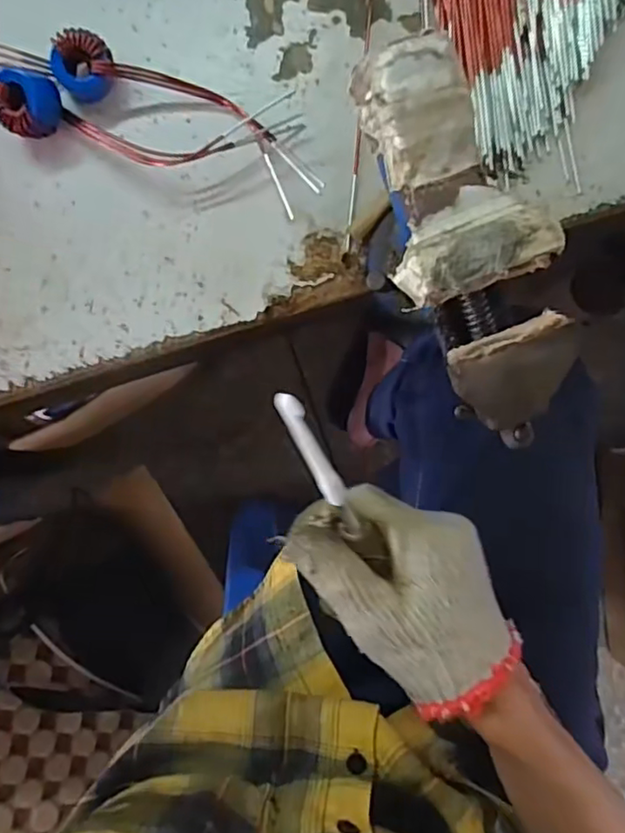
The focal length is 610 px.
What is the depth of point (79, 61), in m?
0.289
